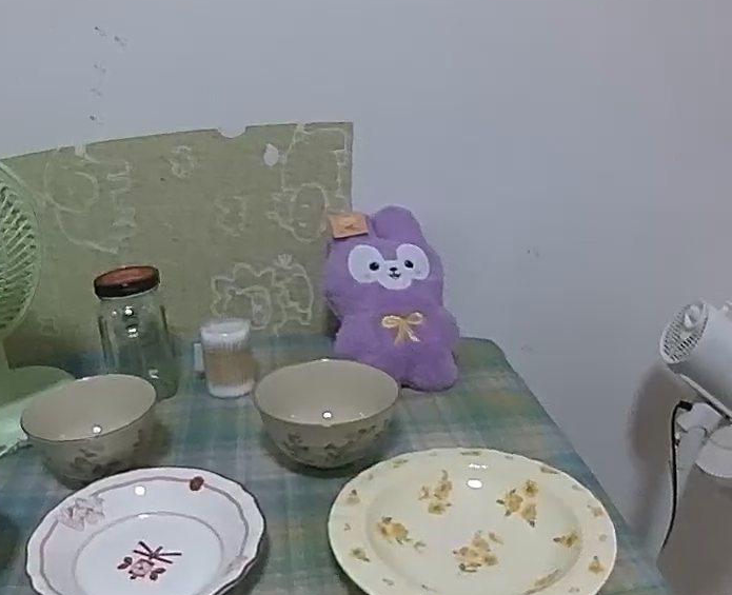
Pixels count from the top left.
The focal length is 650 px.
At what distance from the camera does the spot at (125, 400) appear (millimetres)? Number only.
572
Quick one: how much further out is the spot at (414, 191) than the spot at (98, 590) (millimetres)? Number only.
399
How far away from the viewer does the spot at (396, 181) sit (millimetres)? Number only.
785
